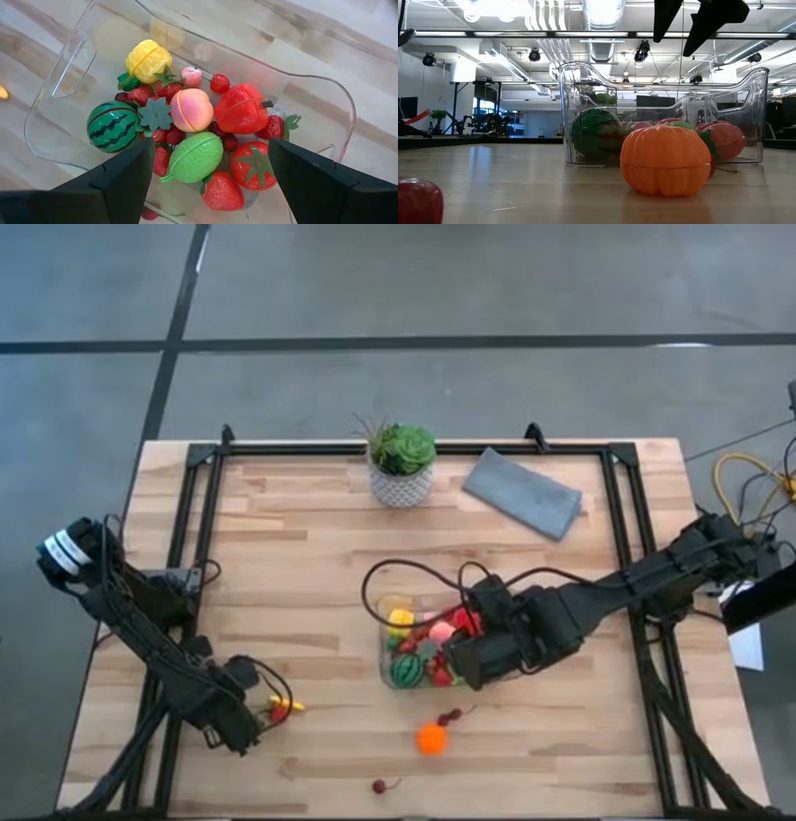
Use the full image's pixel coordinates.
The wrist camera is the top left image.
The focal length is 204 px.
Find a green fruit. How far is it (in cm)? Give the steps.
Pixel: (196, 156)
Edges: (185, 183), (206, 131)
Apparent size = √((206 − 185)² + (183 − 131)²) = 56 px
Real size ≈ 6.3 cm
Depth = focal length × real size ÷ apparent size = 204 × 6.3 ÷ 56 = 22.9 cm
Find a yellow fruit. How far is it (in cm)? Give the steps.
Pixel: (147, 60)
Edges: (135, 77), (160, 47)
Apparent size = √((160 − 135)² + (77 − 47)²) = 39 px
Real size ≈ 4.9 cm
Depth = focal length × real size ÷ apparent size = 204 × 4.9 ÷ 39 = 25.6 cm
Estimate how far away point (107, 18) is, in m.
0.308
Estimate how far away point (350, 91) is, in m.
0.260
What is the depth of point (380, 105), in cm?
25.4
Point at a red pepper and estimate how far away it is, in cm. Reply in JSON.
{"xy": [241, 109], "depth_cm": 22.0}
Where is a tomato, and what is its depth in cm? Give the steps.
Pixel: (255, 165)
Edges: (246, 143), (257, 191)
Apparent size = √((257 − 246)² + (191 − 143)²) = 49 px
Real size ≈ 5.1 cm
Depth = focal length × real size ÷ apparent size = 204 × 5.1 ÷ 49 = 21.2 cm
